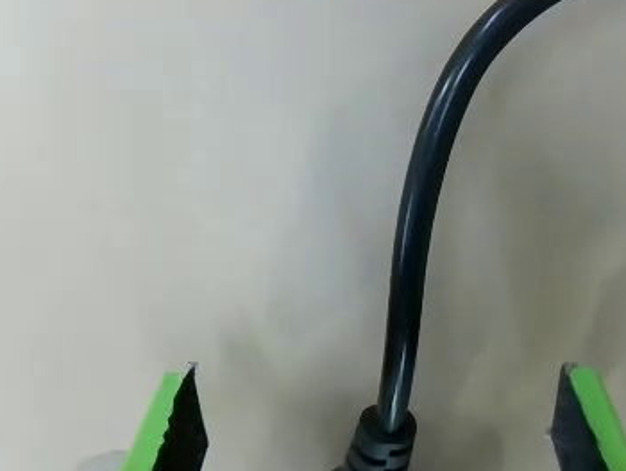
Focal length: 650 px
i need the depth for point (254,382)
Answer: 17.8 cm.
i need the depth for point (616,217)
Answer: 14.6 cm.
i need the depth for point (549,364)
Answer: 15.6 cm.
